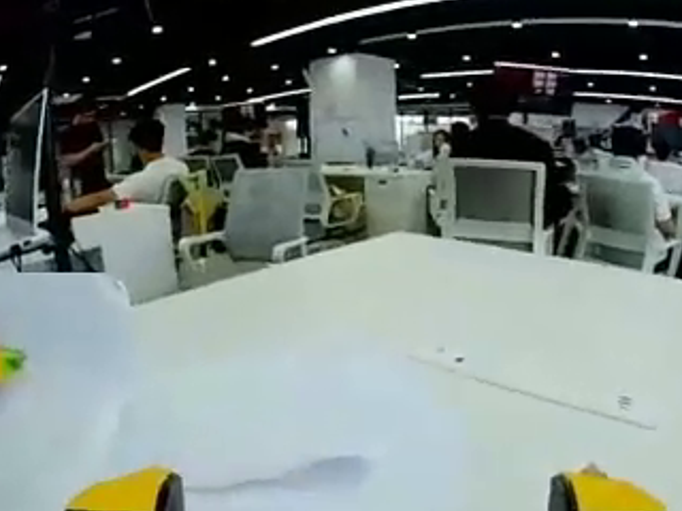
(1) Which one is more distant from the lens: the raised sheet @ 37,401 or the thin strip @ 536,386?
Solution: The thin strip lies farther out.
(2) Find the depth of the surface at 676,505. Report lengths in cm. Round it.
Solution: 23 cm or so.
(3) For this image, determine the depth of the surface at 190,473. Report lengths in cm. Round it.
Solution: It's roughly 32 cm from the lens.
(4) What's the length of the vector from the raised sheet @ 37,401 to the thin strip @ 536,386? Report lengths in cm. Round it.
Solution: About 52 cm.
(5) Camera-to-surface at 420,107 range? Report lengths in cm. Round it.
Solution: Approximately 568 cm.
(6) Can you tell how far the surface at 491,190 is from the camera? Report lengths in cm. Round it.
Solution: It's 202 cm away.
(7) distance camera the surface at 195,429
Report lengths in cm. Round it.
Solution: It's roughly 38 cm from the lens.
